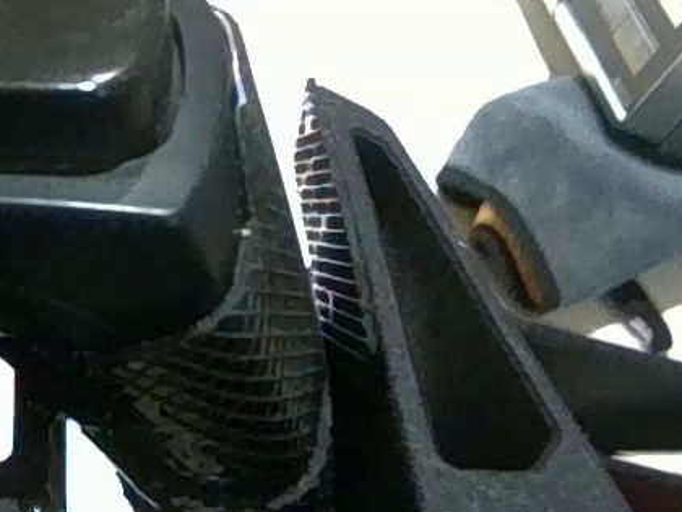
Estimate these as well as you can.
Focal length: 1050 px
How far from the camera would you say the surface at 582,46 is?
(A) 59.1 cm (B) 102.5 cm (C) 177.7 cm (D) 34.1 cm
(A)

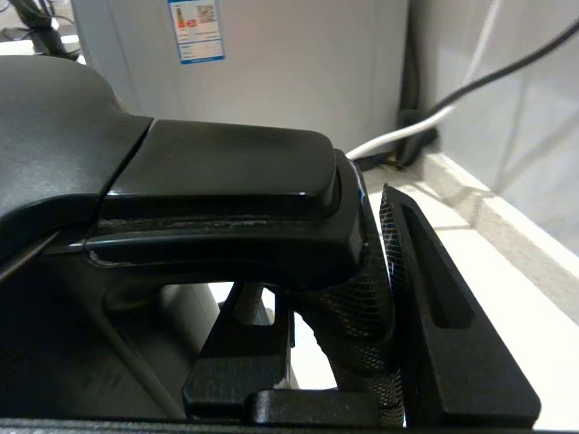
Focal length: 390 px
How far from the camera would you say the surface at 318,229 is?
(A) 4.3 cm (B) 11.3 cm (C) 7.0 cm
(C)

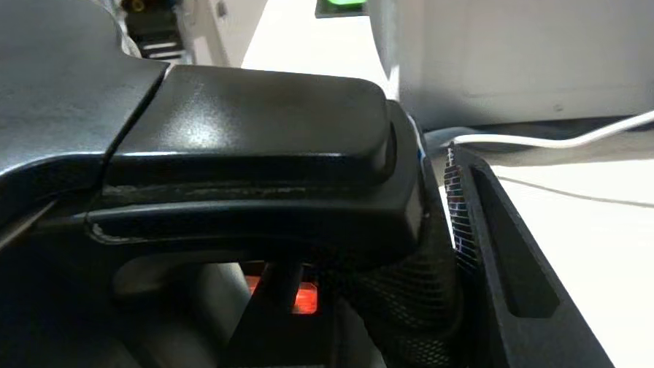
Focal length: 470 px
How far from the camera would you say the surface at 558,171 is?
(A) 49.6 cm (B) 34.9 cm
(A)

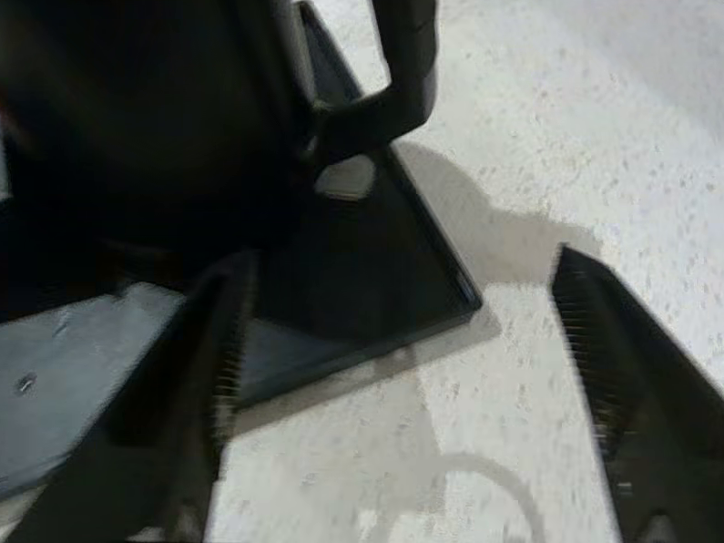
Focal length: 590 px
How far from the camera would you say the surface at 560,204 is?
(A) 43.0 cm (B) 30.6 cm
(B)

